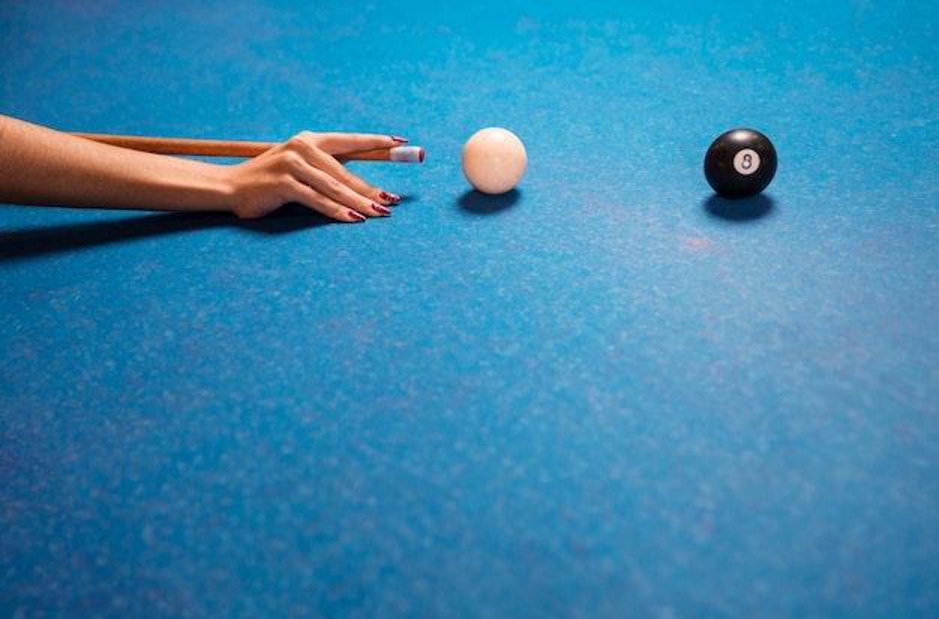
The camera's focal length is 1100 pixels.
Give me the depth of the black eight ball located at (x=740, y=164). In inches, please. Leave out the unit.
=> 34.6
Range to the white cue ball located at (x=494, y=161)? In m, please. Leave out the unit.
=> 0.908
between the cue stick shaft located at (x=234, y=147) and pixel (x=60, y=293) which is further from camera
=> cue stick shaft located at (x=234, y=147)
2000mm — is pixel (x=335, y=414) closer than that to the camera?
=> yes
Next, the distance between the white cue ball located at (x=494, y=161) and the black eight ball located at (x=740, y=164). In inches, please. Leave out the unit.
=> 7.8
